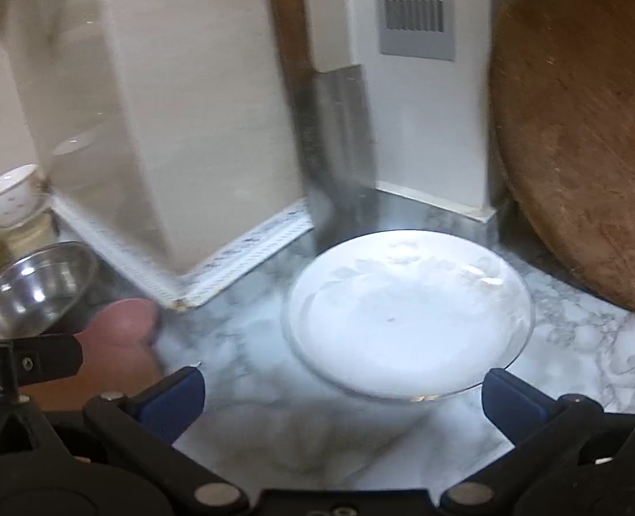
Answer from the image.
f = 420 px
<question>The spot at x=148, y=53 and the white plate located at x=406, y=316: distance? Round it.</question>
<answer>12 inches</answer>
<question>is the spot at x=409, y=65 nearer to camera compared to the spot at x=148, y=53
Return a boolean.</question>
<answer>False</answer>
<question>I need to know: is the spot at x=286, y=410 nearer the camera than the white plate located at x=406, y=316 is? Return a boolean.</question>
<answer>True</answer>
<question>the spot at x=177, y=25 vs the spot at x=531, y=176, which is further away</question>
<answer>The spot at x=531, y=176</answer>
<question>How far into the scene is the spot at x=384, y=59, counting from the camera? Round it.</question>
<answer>15 inches</answer>
